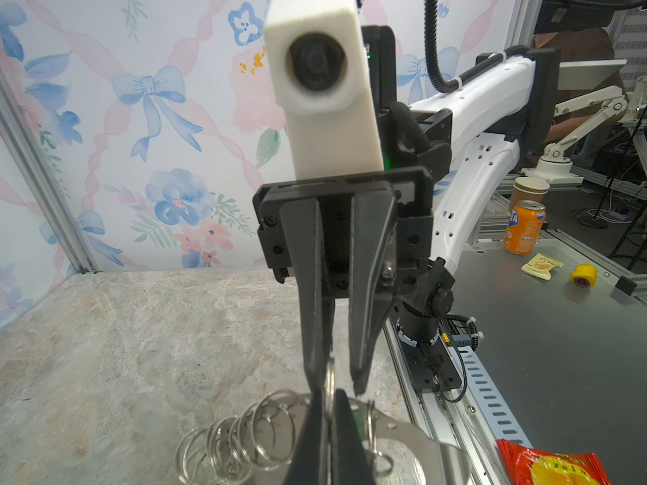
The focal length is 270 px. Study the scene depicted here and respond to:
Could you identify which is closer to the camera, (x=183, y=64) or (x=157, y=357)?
(x=157, y=357)

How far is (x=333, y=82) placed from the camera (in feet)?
0.364

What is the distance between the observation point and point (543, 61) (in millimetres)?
323

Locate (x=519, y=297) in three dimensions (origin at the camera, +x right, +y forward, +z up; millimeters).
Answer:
(386, 524, -102)

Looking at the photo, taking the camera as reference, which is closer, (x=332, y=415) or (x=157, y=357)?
(x=332, y=415)

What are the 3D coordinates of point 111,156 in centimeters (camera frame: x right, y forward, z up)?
(-45.6, 59.5, 17.3)

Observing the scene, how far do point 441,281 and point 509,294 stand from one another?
0.262m

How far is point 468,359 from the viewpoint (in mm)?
415

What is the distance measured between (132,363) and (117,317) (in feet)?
0.437

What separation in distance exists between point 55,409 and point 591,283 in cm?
93.3

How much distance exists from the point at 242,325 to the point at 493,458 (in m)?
0.401

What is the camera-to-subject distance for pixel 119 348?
18.07 inches

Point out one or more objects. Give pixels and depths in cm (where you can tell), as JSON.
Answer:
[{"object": "bright green key", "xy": [359, 419]}, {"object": "orange can", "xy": [523, 227], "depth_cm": 61.6}]

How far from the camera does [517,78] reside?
1.067 ft

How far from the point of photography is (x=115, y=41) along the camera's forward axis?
0.506 metres

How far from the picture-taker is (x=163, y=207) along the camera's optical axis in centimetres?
65.0

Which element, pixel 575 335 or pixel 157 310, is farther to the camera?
pixel 157 310

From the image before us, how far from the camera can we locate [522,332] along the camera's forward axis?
454 millimetres
